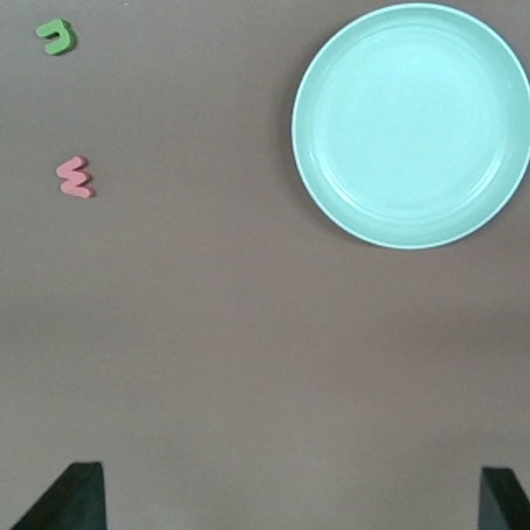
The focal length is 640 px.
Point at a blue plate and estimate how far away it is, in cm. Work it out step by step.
Location: (413, 119)
Edges: (413, 4), (413, 247)
Apparent size = 247 - 4 = 243 px
True size ≈ 19.8 cm
Depth = focal length · true size / apparent size = 640 · 19.8 / 243 = 52.1 cm
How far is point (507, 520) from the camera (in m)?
0.122
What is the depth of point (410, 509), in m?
0.649
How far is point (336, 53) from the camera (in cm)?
51.5
